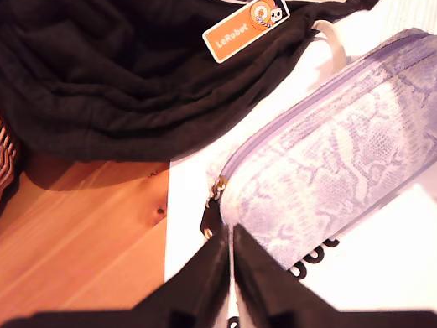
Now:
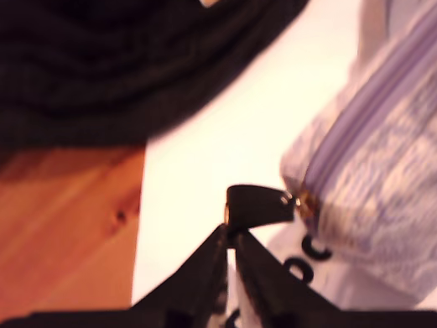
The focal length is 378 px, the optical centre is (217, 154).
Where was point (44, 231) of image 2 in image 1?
[97, 223]
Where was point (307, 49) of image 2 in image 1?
[296, 96]
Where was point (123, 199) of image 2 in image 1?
[162, 198]
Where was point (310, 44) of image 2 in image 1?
[298, 92]
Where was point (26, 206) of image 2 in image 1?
[80, 206]
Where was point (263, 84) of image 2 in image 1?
[266, 118]
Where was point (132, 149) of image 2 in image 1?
[166, 164]
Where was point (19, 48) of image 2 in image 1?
[93, 86]
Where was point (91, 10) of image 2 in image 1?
[135, 62]
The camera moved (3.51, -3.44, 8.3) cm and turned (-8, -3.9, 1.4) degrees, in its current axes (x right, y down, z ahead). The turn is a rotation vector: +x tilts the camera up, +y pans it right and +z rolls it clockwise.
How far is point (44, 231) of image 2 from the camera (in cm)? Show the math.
In image 1: (97, 223)
Lens distortion: small
Corrected for the turn = (97, 223) rotated by (8, 3.9, -1.4) degrees = (127, 171)
Shift in x = 127 - 44 = 83 px
Pixels from centre = 127 - 217 = -90 px
Depth = (focal length * move right - pixels from centre * move ahead) / shift = (378 * 3.51 - (-90) * 8.3) / 83 = (1326.78 - (-747)) / 83 = 2073.78 / 83 = 25.0 cm
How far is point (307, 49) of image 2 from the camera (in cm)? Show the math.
In image 1: (296, 96)
Lens distortion: small
Corrected for the turn = (296, 96) rotated by (8, 3.9, -1.4) degrees = (324, 37)
Shift in x = 324 - 307 = 17 px
Pixels from centre = 324 - 217 = 107 px
Depth = (focal length * move right - pixels from centre * move ahead) / shift = (378 * 3.51 - 107 * 8.3) / 17 = (1326.78 - 888.1) / 17 = 438.68 / 17 = 25.8 cm
